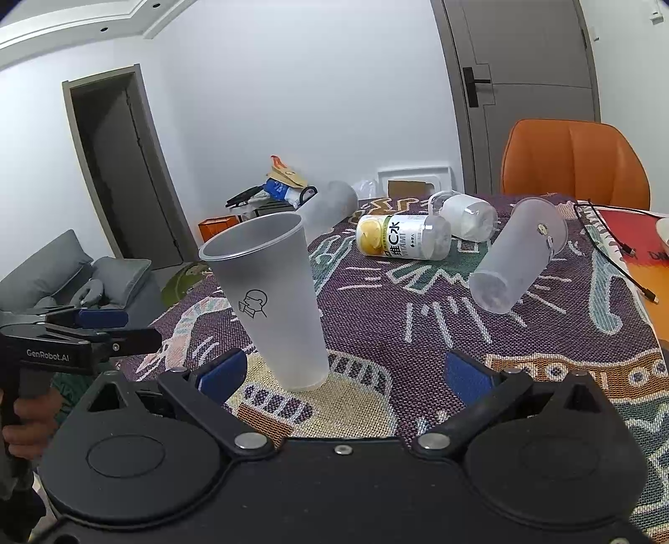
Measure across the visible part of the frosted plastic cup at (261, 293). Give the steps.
Physical size ≈ 14.1 cm
Edge pixels: (248, 221), (277, 379)
Apparent size = sqrt((277 - 248)^2 + (379 - 221)^2) = 161 px
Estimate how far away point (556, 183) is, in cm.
68.5
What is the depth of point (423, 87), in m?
1.478
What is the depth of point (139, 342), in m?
0.176
